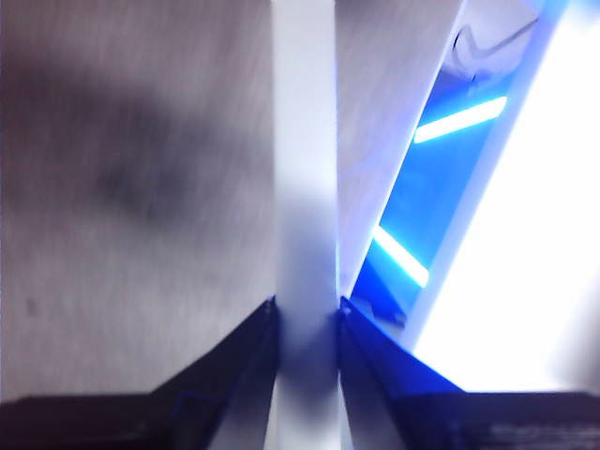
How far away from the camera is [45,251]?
0.21 m

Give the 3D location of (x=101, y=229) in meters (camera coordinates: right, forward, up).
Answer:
(-0.103, 0.214, -0.002)

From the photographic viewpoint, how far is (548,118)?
23.8 centimetres

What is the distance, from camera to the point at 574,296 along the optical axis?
0.26 metres

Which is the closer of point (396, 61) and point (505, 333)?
point (396, 61)

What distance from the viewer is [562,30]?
0.23m

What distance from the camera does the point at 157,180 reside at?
0.21 metres

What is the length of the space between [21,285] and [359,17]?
21.6 cm

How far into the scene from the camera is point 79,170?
20.9 centimetres

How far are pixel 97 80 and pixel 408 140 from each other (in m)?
0.16

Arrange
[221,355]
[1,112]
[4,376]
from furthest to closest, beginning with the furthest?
[4,376], [1,112], [221,355]

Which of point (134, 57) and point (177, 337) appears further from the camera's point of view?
point (177, 337)

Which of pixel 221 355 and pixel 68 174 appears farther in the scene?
pixel 68 174

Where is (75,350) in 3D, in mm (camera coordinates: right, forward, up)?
(-121, 223, -65)

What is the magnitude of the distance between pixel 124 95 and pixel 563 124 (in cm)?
23.4

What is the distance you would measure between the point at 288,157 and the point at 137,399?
0.07 meters

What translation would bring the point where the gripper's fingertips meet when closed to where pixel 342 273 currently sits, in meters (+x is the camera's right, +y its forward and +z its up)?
(0.020, 0.102, 0.001)

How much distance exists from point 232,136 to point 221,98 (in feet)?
0.06

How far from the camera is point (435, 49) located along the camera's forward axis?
0.727 ft

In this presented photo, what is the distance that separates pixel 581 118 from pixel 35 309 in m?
0.31

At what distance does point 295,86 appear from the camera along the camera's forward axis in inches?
4.27

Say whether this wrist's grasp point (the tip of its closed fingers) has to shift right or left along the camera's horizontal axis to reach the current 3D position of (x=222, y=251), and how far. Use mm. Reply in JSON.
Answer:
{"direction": "left", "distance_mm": 44}

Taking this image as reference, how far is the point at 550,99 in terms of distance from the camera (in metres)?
0.24

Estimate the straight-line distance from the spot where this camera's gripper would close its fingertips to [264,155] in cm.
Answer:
10.9

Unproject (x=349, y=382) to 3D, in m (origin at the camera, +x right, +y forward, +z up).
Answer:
(0.008, 0.082, -0.030)

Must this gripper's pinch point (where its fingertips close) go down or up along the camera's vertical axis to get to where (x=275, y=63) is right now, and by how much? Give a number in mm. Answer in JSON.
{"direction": "up", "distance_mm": 68}

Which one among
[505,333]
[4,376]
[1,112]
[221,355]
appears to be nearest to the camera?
[221,355]
